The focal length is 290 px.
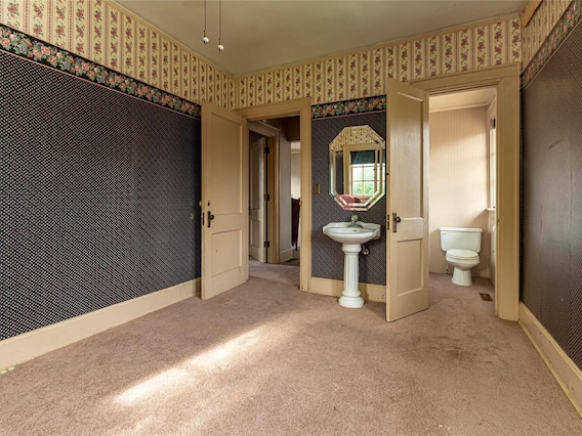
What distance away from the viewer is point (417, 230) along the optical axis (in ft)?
8.79

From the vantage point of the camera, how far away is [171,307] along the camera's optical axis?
285 cm

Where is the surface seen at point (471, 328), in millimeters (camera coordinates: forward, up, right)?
(2348, -903, 1485)

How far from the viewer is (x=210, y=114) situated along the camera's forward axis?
3094 mm

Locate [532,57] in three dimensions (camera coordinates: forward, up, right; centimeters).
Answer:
(225, 126, 190)

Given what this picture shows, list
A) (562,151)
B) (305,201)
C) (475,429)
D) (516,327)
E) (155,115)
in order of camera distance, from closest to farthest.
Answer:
(475,429), (562,151), (516,327), (155,115), (305,201)

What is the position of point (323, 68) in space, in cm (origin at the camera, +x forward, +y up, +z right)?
(324, 169, 37)

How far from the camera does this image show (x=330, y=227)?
120 inches

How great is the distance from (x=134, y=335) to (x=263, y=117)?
2721mm

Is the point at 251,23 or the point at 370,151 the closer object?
the point at 251,23

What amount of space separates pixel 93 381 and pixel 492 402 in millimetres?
2154

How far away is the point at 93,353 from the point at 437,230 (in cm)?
424

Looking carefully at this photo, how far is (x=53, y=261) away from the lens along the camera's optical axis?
2.05m

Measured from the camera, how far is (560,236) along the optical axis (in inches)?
67.8

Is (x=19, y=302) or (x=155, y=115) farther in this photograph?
(x=155, y=115)

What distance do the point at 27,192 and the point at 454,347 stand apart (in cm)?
309

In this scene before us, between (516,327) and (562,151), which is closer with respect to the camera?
(562,151)

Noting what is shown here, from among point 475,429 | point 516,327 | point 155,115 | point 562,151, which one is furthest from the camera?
point 155,115

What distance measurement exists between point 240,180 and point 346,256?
5.33 feet

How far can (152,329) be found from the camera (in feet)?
7.71

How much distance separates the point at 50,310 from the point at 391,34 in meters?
3.69

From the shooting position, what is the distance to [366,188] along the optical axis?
3113 mm

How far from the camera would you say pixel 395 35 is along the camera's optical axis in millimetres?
2798
